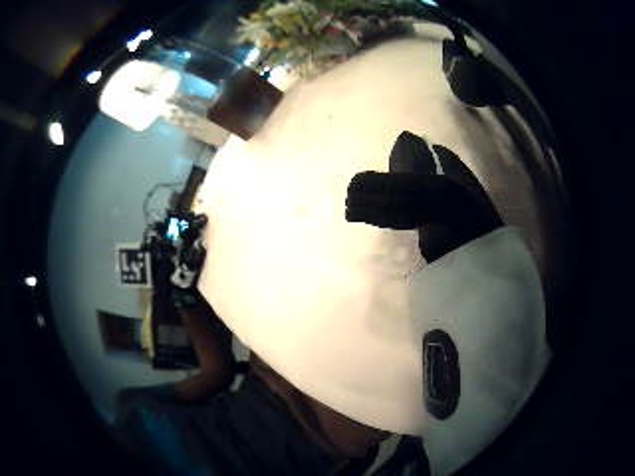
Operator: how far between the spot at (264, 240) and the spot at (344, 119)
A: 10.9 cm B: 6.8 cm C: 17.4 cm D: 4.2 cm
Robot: A
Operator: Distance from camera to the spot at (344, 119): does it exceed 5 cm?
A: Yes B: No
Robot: A
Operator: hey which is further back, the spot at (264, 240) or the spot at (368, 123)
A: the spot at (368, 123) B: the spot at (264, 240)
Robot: B
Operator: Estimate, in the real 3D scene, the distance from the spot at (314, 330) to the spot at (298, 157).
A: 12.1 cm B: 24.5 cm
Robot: A
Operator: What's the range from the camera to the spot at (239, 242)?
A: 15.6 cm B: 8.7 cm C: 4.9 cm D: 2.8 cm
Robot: A
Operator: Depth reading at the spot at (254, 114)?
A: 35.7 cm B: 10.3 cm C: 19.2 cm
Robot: C
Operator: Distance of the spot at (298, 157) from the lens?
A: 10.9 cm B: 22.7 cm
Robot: A
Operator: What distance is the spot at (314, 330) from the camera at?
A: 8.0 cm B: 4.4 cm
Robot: A
